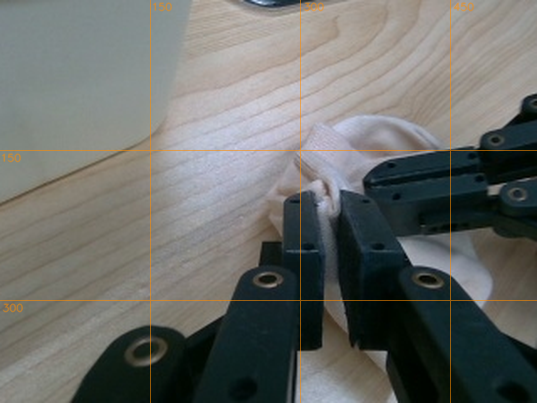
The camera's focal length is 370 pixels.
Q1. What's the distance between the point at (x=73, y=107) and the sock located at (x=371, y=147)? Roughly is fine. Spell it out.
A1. Twelve centimetres.

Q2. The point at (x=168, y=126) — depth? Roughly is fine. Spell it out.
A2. Fifteen centimetres.

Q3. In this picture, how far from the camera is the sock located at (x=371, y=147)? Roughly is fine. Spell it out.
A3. Sixteen centimetres.

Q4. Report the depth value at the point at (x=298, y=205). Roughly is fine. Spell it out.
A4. Ten centimetres.

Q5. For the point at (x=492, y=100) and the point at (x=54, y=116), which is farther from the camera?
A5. The point at (x=492, y=100).

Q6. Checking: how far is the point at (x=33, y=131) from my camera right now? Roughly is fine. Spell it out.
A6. Ten centimetres.

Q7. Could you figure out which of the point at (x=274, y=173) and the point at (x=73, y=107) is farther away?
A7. The point at (x=274, y=173).

